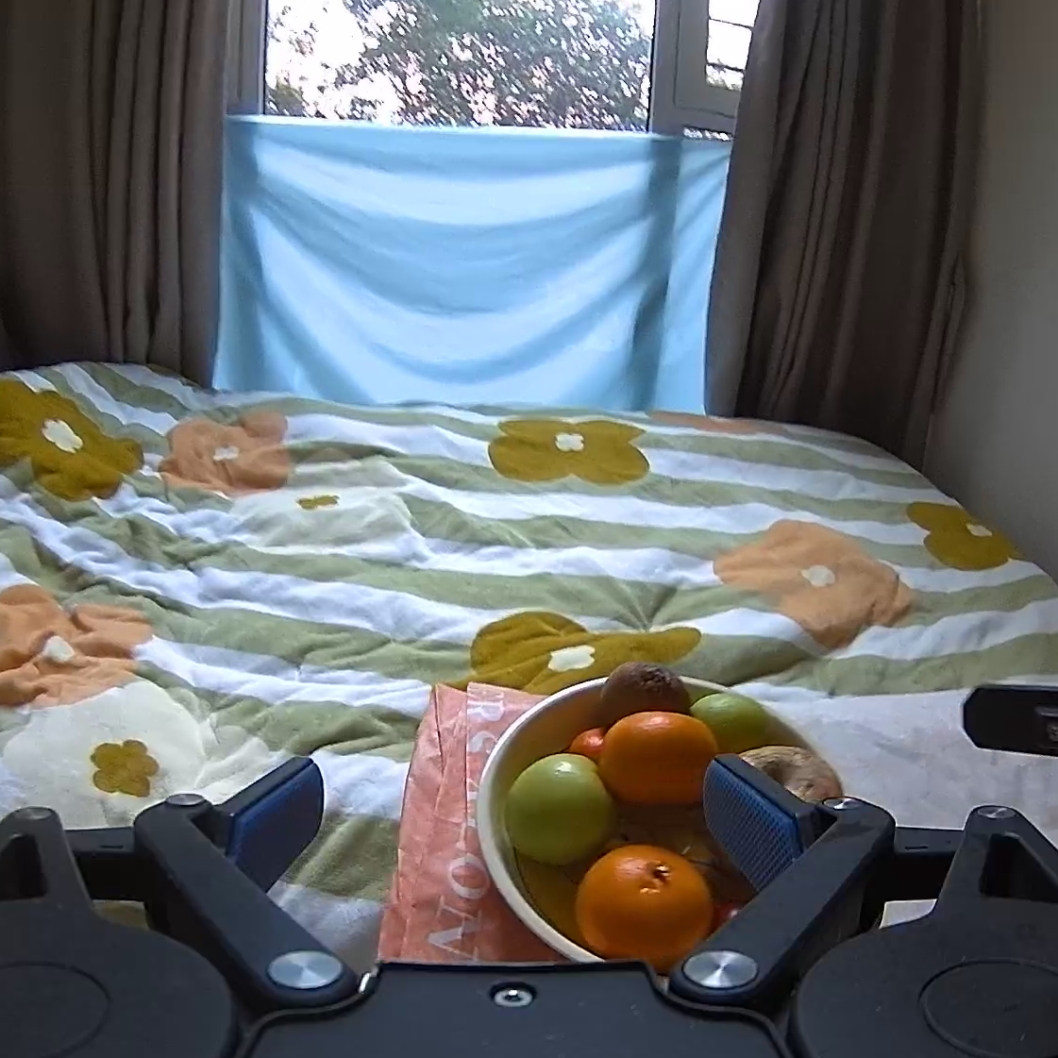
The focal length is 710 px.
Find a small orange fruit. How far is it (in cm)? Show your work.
Pixel: (656, 754)
Edge pixels: (657, 803), (659, 711)
Size in pixels = √((659 − 657)² + (803 − 711)²) = 92 px
True size ≈ 4.4 cm
Depth = focal length × true size / size in pixels = 710 × 4.4 / 92 = 34.0 cm
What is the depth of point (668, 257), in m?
1.468
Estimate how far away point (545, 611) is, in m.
0.861
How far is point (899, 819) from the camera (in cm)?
37.0
